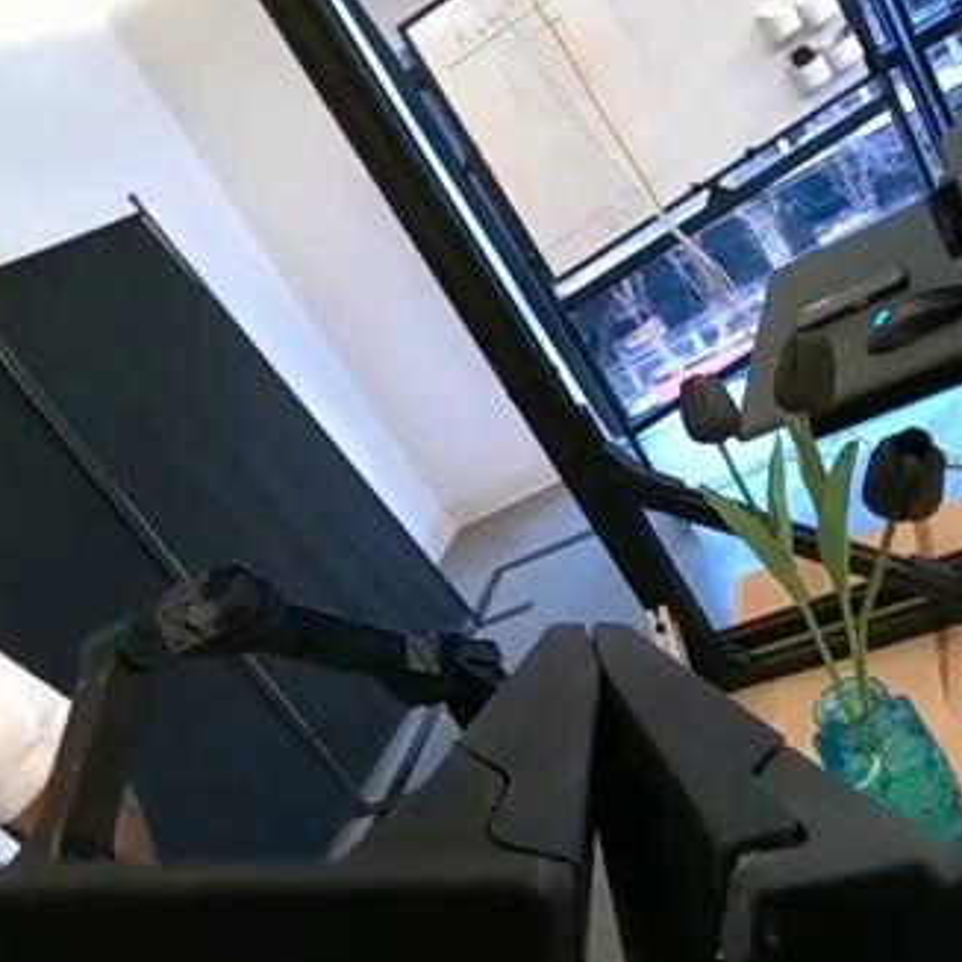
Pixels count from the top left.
1. Let's figure out how wide the dark bud at (907, 472) is. I need it in meters.
approximately 0.034 metres
